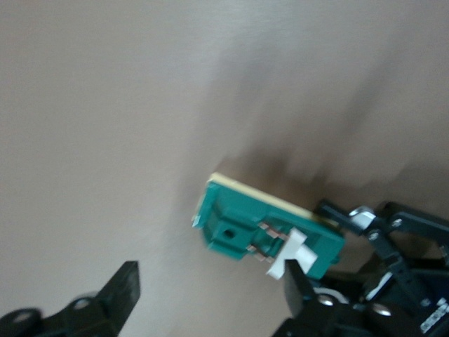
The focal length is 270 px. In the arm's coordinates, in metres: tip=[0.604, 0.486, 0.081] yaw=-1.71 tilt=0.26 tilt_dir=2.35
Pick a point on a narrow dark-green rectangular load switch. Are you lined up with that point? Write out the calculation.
Narrow dark-green rectangular load switch: pixel (242, 220)
Where the gripper would land: (219, 234)
Error right in the picture ≈ 0.017 m
Error up in the picture ≈ 0.011 m
Picture right, in the arm's axes = (cos(yaw), sin(yaw)) = (cos(-1.71), sin(-1.71)) = (-0.139, -0.990)
Picture up, in the arm's axes = (-sin(yaw), cos(yaw)) = (0.990, -0.139)
Move = error right · picture right + error up · picture up = 0.017 · (-0.139, -0.990) + 0.011 · (0.990, -0.139) = (0.009, -0.018) m
Target = tip + move = (0.604, 0.486) + (0.009, -0.018) = (0.613, 0.468) m
Distance to move = √(0.009² + (-0.018)²) = 0.02012 m
Lined up (within 0.02 m)? 0.02012 ≥ 0.02, so no
